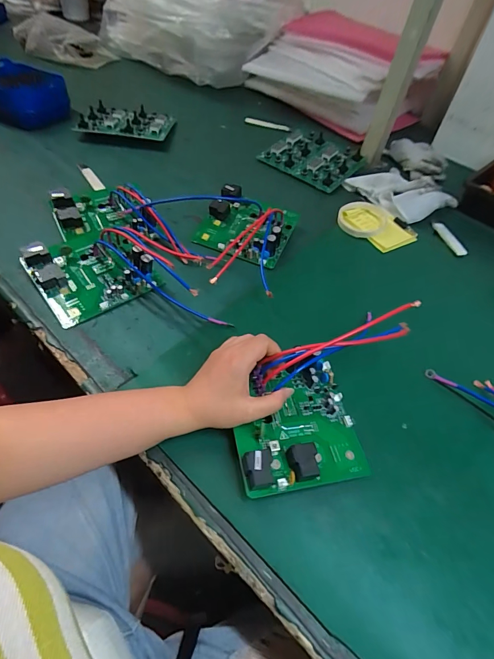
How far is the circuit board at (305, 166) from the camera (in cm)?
81.4
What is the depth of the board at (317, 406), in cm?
37.8
